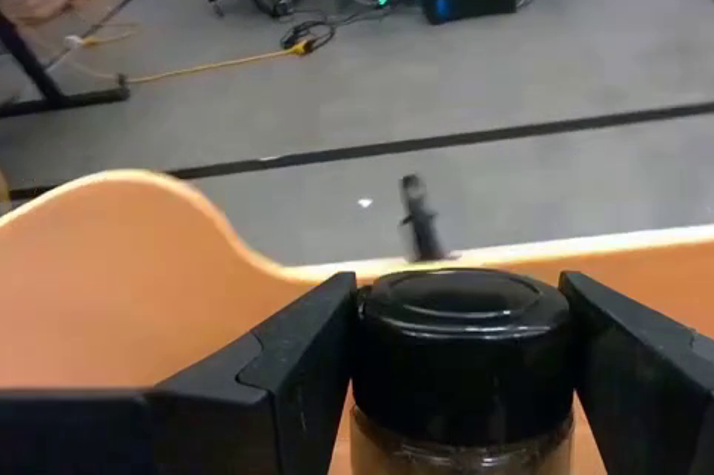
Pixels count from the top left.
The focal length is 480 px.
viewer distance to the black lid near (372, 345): 90 millimeters
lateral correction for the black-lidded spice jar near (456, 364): Left: 3 millimeters
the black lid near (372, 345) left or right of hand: Left
